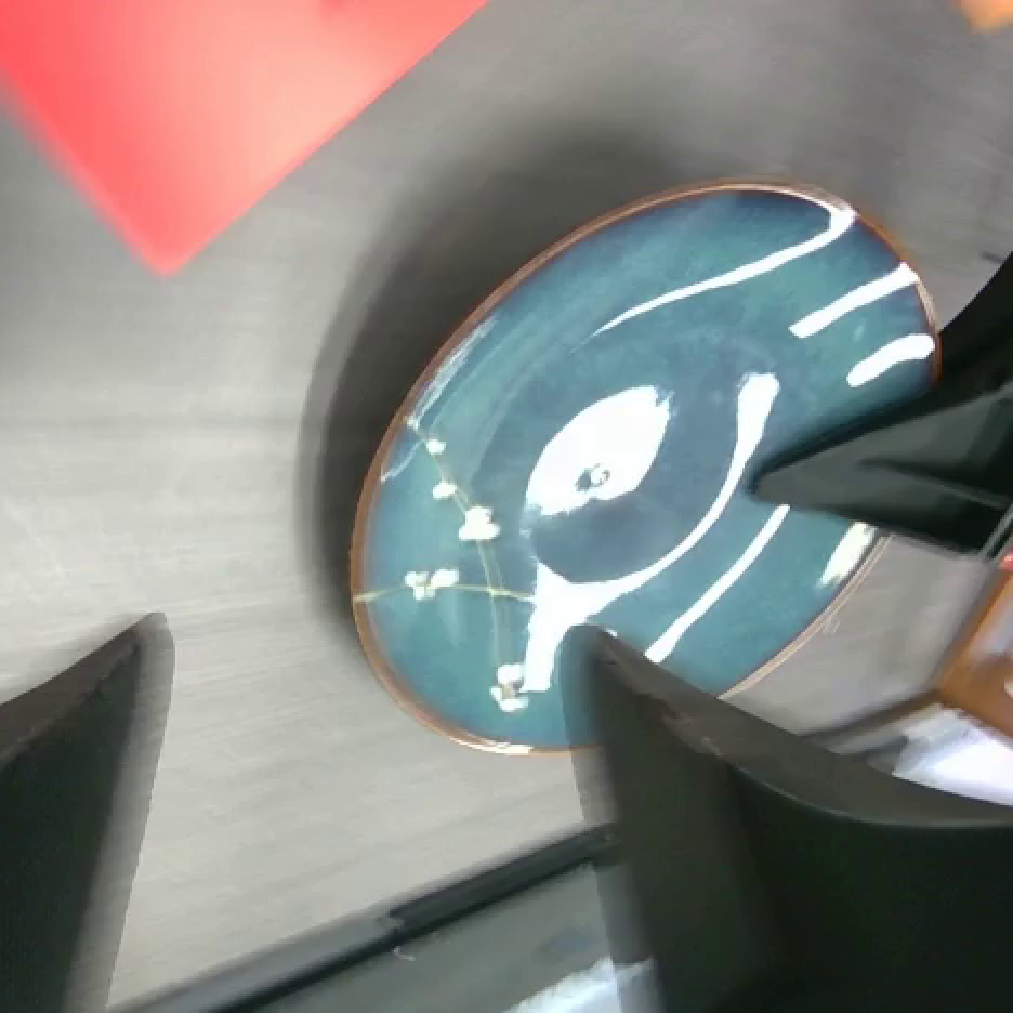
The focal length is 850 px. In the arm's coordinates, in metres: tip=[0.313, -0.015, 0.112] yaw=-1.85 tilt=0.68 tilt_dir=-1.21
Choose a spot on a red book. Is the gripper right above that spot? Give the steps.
Red book: at (180, 107)
Spot straight below the gripper: (158, 435)
Gap right in the image ≈ 0.013 m
Gap up in the image ≈ 0.080 m
Image right, in the arm's axes = (cos(yaw), sin(yaw)) = (cos(-1.85), sin(-1.85)) = (-0.276, -0.961)
Image up, in the arm's axes = (-sin(yaw), cos(yaw)) = (0.961, -0.276)
Move = gap right * image right + gap up * image up = 0.013 * (-0.276, -0.961) + 0.080 * (0.961, -0.276) = (0.073, -0.035) m
Goal = tip + move = (0.313, -0.015) + (0.073, -0.035) = (0.386, -0.050) m
Length of the move = sqrt(0.073^2 + (-0.035)^2) = 0.081 m
Lined up (within 0.02 m)? 0.081 >= 0.02, so no
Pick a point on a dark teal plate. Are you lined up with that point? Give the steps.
Dark teal plate: at (570, 455)
Spot straight below the gripper: (158, 435)
Gap right in the image ≈ 0.132 m
Gap up in the image ≈ -0.030 m
Image right, in the arm's axes = (cos(yaw), sin(yaw)) = (cos(-1.85), sin(-1.85)) = (-0.276, -0.961)
Image up, in the arm's axes = (-sin(yaw), cos(yaw)) = (0.961, -0.276)
Move = gap right * image right + gap up * image up = 0.132 * (-0.276, -0.961) + (-0.030) * (0.961, -0.276) = (-0.065, -0.119) m
Goal = tip + move = (0.313, -0.015) + (-0.065, -0.119) = (0.248, -0.134) m
Length of the move = sqrt((-0.065)^2 + (-0.119)^2) = 0.136 m
Lined up (within 0.02 m)? 0.136 >= 0.02, so no
